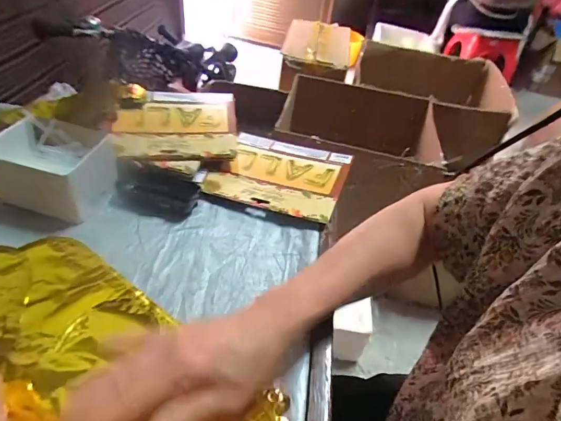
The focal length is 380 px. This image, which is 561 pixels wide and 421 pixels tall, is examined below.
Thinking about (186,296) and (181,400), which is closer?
(181,400)

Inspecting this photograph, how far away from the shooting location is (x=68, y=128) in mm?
500

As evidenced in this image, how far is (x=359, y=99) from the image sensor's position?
145.1 cm

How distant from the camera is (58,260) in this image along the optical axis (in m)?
0.427

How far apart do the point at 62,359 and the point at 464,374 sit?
34.8 cm

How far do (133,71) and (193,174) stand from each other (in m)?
0.690

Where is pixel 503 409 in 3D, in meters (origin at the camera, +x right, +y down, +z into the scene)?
(0.133, 0.118, 0.226)

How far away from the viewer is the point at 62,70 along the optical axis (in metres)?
0.999

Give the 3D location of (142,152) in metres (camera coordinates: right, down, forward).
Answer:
(-0.195, -0.081, 0.538)

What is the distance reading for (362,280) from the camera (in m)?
0.356

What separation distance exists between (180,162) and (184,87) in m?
1.125

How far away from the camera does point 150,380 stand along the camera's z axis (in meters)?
0.278

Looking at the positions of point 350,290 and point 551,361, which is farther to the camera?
point 350,290

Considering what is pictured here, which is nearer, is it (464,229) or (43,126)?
(464,229)

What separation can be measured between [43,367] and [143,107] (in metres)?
0.396

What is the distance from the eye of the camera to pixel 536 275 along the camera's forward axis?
0.258m

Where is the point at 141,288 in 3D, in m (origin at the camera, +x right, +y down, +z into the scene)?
(-0.154, 0.086, 0.417)

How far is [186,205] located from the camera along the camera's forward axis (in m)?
0.514

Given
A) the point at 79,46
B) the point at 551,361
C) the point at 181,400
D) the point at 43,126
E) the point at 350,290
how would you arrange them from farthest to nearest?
the point at 79,46, the point at 43,126, the point at 350,290, the point at 181,400, the point at 551,361

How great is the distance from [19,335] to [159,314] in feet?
0.432

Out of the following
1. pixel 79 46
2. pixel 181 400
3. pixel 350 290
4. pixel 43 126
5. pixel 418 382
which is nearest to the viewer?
pixel 181 400

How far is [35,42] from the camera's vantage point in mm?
918

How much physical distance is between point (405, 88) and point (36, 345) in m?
1.687
